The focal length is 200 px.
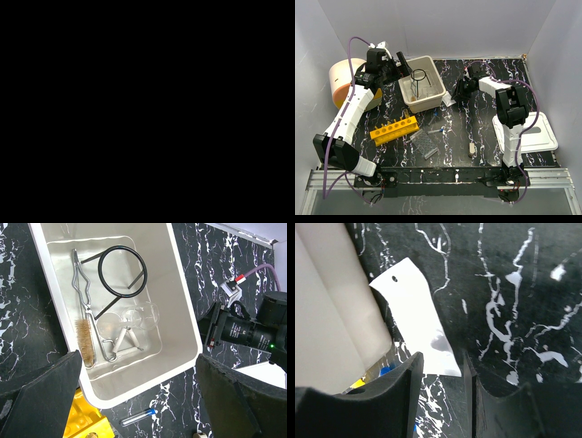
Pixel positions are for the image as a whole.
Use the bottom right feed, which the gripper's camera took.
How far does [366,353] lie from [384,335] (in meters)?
0.025

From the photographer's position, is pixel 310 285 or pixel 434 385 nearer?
pixel 310 285

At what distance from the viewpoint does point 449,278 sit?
129mm

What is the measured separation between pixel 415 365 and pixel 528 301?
7.4 cm

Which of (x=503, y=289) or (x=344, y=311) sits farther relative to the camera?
(x=344, y=311)

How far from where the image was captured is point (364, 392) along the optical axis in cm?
7.1

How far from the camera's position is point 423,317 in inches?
6.23

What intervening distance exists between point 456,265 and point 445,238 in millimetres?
17

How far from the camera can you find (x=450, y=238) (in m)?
0.116

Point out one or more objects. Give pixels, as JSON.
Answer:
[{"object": "small clear bag", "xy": [415, 321]}]

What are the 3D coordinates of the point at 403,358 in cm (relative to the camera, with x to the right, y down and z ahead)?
(-3.9, 3.2, 22.1)

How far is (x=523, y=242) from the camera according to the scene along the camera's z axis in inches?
3.57

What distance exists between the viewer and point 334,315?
0.158 metres

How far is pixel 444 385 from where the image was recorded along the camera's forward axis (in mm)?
192

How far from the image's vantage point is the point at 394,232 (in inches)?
5.61

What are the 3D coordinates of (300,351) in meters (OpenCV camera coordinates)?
(-0.094, 0.015, 0.138)

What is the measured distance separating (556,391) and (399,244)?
14.3 centimetres

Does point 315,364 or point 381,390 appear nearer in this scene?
point 381,390
